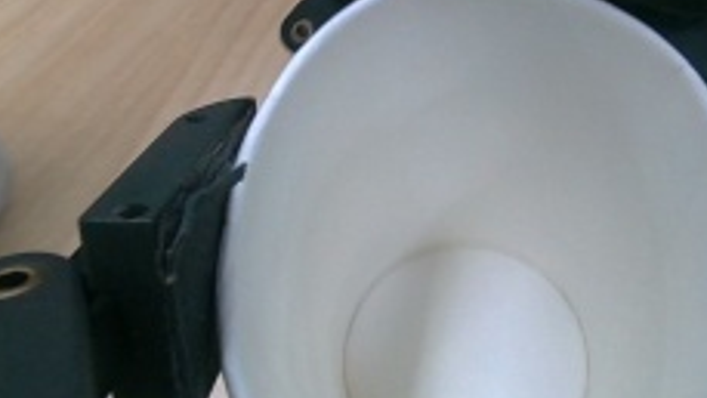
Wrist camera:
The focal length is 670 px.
**Give me the range from the camera to point (501, 165).
a: 17.5 cm b: 11.6 cm c: 26.2 cm**
b

**Give me the range from the camera to point (50, 396).
a: 28.4 cm b: 13.0 cm c: 62.0 cm d: 6.0 cm**
d

**Give me the range from the camera to point (245, 60).
a: 42.7 cm b: 29.0 cm**
b

**Give me the range from the camera to point (69, 29).
a: 7.5 cm b: 14.9 cm c: 3.7 cm d: 29.8 cm**
d

**Give me the range from the camera to point (551, 195).
a: 11.5 cm b: 24.6 cm**
a

**Give me the range from the camera to point (115, 192).
a: 7.9 cm b: 4.5 cm**
a

**What distance separates point (637, 350) from the camera?
a: 9.8 cm b: 4.6 cm**
a

